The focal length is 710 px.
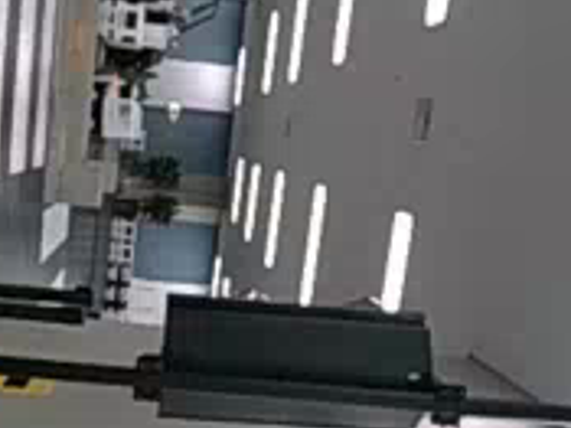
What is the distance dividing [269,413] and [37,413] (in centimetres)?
100.7

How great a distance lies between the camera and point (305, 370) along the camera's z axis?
183.2 centimetres

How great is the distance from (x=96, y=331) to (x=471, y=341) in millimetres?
1827

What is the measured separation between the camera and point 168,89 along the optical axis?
11026 millimetres

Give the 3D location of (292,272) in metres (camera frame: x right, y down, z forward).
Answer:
(0.038, 0.627, 7.533)

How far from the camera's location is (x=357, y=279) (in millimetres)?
5512

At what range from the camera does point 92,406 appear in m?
2.445

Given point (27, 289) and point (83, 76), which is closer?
point (27, 289)

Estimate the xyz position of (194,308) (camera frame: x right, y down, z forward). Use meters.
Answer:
(-0.244, 0.249, 1.831)

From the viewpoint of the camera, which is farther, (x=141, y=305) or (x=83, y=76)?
(x=141, y=305)

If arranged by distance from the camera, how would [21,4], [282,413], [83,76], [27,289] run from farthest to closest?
[83,76] > [21,4] > [27,289] > [282,413]

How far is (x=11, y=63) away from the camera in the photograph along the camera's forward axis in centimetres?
462.5

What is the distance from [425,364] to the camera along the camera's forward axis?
190.8 cm

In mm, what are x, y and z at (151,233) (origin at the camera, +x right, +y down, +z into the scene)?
(-2125, 311, 10943)

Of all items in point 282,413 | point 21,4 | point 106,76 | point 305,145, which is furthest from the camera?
point 106,76

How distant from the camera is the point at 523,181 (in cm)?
329.4

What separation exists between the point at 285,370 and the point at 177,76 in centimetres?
972.7

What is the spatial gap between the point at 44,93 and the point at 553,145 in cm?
431.1

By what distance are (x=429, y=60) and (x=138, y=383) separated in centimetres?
350.6

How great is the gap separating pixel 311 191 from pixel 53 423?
17.112 feet

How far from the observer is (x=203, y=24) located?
11.110 meters

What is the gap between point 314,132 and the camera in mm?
7647

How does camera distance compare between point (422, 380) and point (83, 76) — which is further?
point (83, 76)
